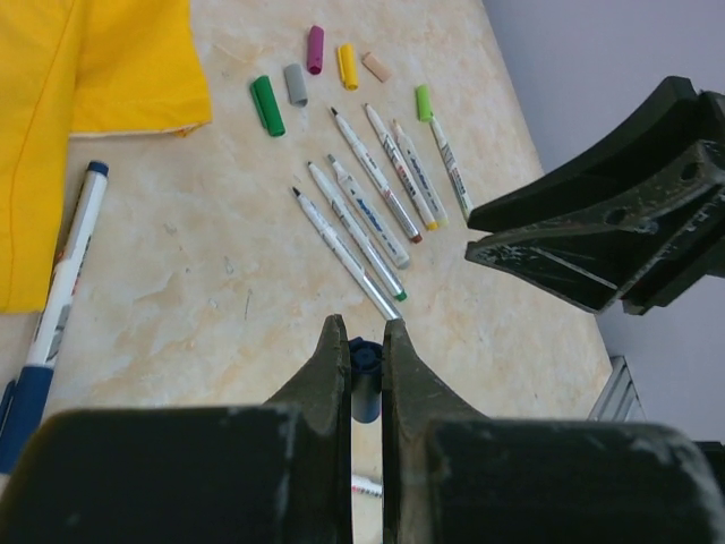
How far off is pixel (245, 464) from whoever took this picture?
Answer: 3.2 centimeters
Which lies at the greater depth: pixel (334, 404) or pixel (167, 162)?
Answer: pixel (167, 162)
Please give distance of pixel (637, 145) from pixel (334, 404).
Answer: 20.6 centimeters
So how far away from us is pixel (515, 23) in this picture?
Answer: 73.0 centimeters
Tell me whether pixel (637, 145) is closer to the camera than pixel (306, 228). Reply YES or NO.
Answer: YES
Depth to pixel (653, 40), please.
Answer: 62.6 centimeters
What is the true 3D distance from pixel (653, 40) to pixel (306, 228)?
Answer: 62.6 centimeters
How far is pixel (245, 464) from pixel (167, 162)?
Answer: 25.4 centimeters
